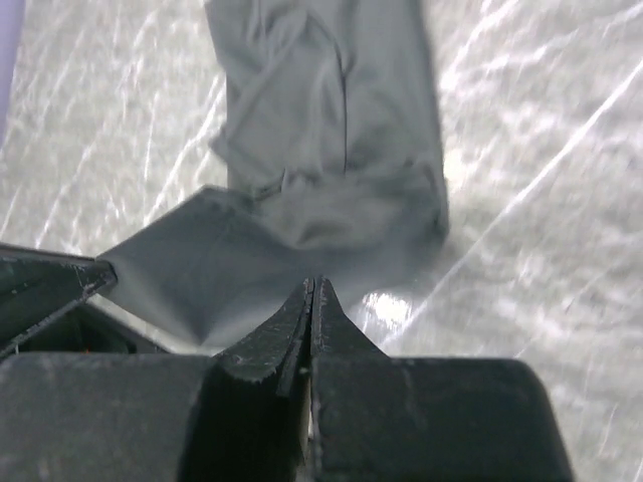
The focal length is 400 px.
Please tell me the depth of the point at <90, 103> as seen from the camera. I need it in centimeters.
47.7 cm
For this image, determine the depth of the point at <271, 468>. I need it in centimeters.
6.5 cm
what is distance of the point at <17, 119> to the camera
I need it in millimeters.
540 mm
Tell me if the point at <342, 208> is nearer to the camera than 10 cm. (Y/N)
N
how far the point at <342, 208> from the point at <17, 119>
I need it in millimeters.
508 mm
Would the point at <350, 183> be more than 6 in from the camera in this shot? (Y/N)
Y
